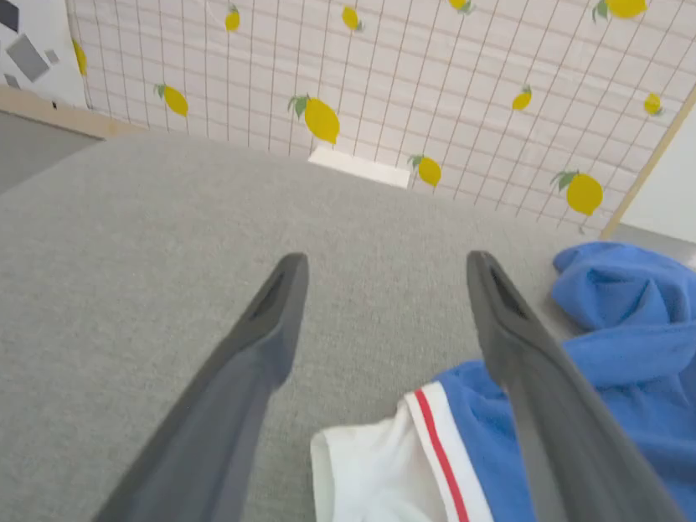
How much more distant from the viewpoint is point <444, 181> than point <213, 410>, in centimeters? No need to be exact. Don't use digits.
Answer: eighty-one centimetres
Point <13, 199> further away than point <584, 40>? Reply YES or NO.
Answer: NO
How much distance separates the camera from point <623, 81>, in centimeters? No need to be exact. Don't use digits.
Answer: sixty-eight centimetres
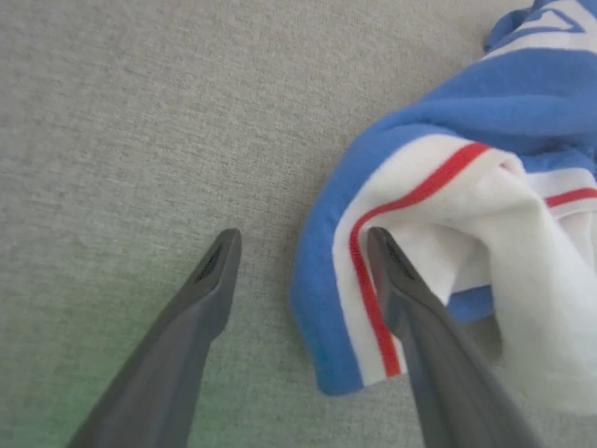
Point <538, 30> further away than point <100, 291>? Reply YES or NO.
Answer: YES
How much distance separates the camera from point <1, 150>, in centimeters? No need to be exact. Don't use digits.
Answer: nine centimetres
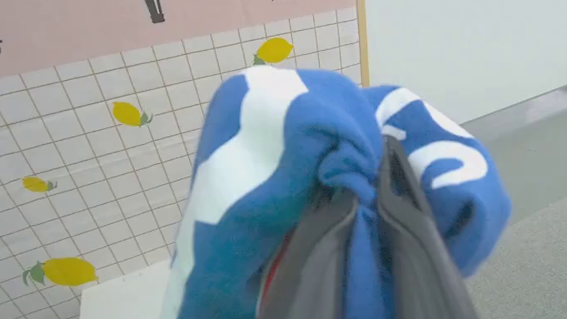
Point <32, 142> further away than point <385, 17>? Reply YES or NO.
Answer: NO
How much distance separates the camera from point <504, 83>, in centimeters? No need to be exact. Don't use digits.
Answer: one hundred twenty-eight centimetres
